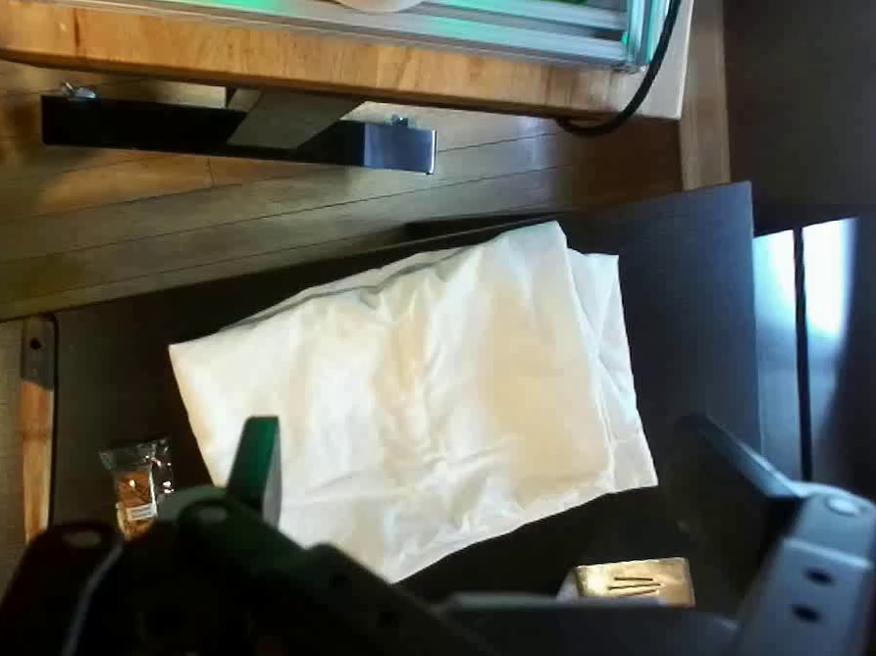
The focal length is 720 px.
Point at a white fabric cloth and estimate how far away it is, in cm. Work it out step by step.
Location: (438, 371)
Edges: (379, 269), (471, 545)
Size in pixels = √((471 - 379)² + (545 - 269)²) = 291 px
Real size ≈ 24.5 cm
Depth = focal length × real size / size in pixels = 720 × 24.5 / 291 = 60.6 cm
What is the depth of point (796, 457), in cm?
114.6
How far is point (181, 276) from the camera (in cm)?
135.3
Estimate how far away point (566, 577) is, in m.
0.681
